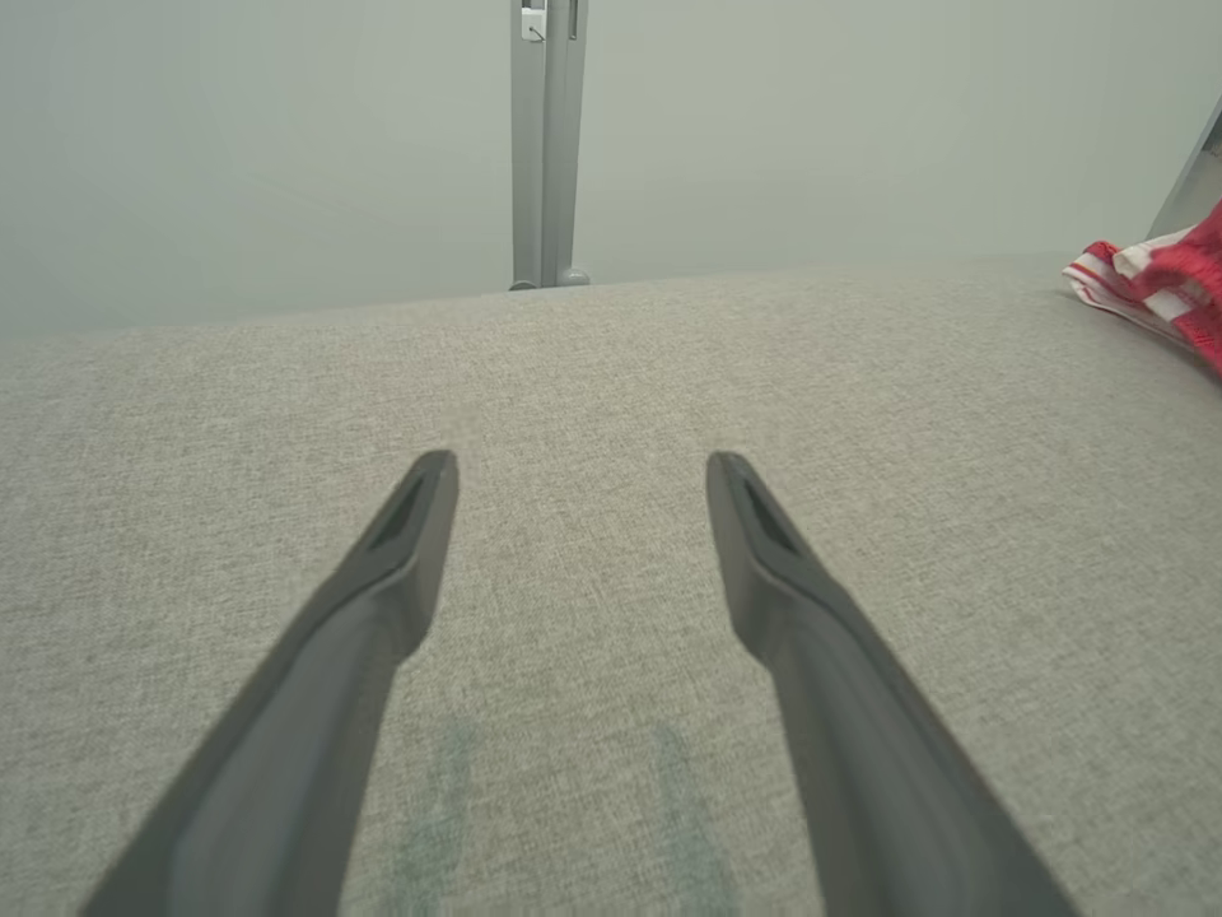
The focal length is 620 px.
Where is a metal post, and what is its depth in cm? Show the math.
Location: (546, 139)
Endpoints: (511, 145), (578, 145)
Apparent size = 578 - 511 = 67 px
Physical size: about 6.4 cm
Depth = focal length * physical size / apparent size = 620 * 6.4 / 67 = 59.2 cm
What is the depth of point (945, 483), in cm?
21.3
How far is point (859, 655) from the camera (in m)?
0.072
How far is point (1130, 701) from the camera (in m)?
0.152
